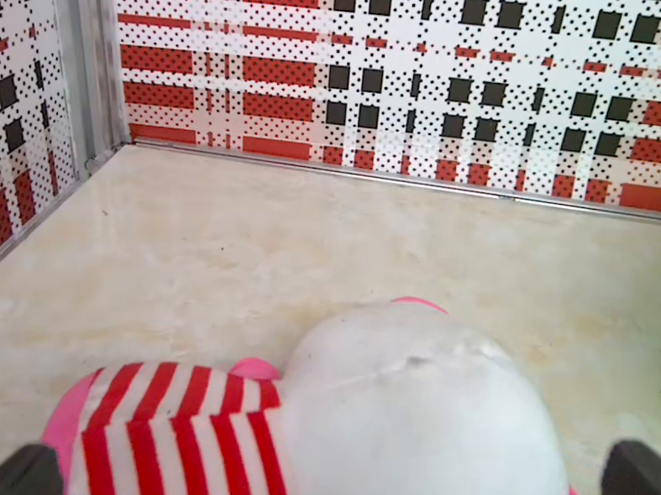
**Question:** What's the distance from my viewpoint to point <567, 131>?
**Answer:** Around 507 millimetres.

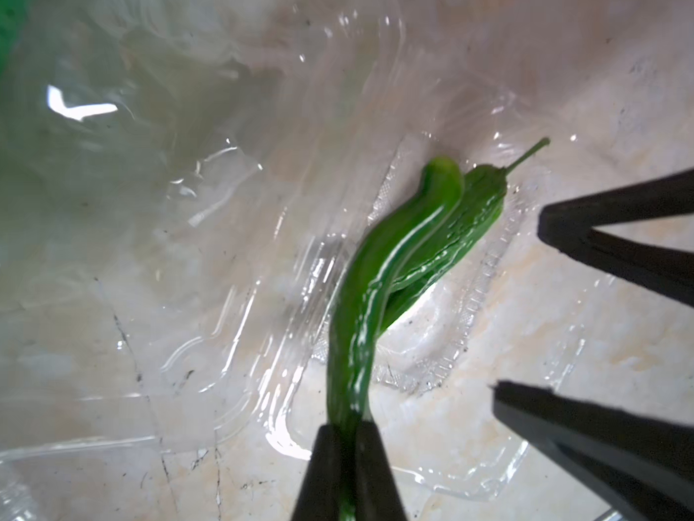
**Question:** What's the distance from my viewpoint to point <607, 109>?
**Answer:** Around 204 millimetres.

